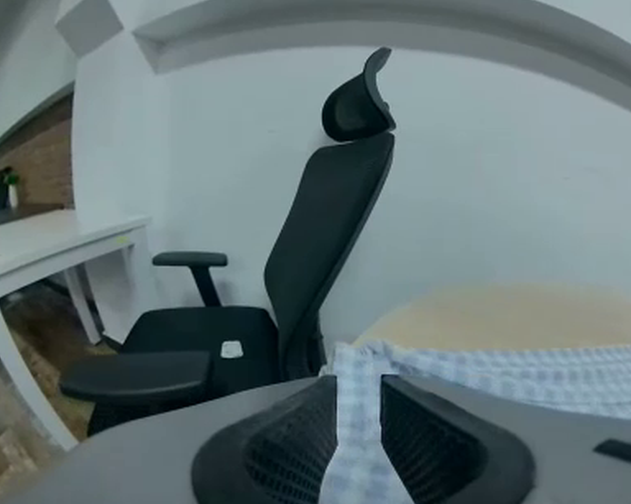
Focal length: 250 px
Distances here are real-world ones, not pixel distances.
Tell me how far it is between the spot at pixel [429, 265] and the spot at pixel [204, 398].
about 0.712 m

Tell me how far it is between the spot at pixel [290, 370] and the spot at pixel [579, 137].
about 1.081 m

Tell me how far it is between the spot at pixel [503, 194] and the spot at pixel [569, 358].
about 0.620 m

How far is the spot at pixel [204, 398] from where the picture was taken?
about 0.327 m

